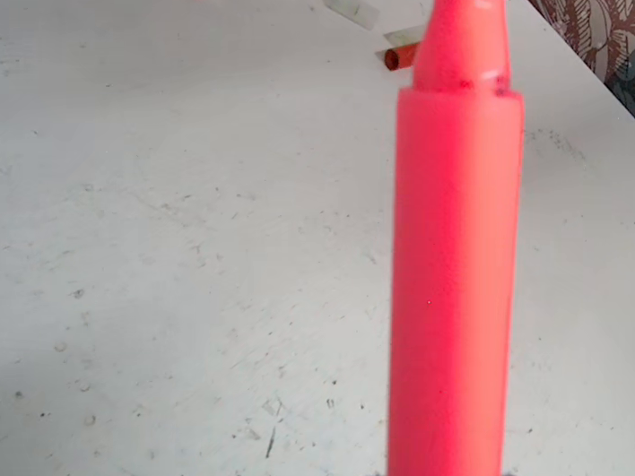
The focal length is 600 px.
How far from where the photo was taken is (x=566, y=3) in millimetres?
654

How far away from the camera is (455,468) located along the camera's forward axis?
6.9 cm

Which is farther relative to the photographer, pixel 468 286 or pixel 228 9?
pixel 228 9

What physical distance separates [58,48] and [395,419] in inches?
12.51

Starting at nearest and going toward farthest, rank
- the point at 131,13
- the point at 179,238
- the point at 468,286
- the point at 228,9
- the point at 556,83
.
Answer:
the point at 468,286 → the point at 179,238 → the point at 131,13 → the point at 228,9 → the point at 556,83

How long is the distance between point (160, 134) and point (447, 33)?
0.287 metres

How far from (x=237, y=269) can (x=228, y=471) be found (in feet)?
0.278

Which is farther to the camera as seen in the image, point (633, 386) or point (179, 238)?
point (633, 386)

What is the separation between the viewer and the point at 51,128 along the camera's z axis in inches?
12.13

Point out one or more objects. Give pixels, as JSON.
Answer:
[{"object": "loose clear cap", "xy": [352, 5]}, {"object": "red cap", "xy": [404, 57]}]

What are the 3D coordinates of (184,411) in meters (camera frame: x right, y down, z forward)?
(-0.048, 0.062, 0.263)

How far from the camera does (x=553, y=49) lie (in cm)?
57.7

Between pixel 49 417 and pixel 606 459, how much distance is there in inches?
10.70

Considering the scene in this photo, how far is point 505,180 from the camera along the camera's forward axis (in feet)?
0.206

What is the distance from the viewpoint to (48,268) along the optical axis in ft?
0.897

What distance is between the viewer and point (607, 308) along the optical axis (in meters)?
0.394

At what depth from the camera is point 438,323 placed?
66 mm

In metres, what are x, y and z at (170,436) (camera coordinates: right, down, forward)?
(-0.052, 0.068, 0.256)
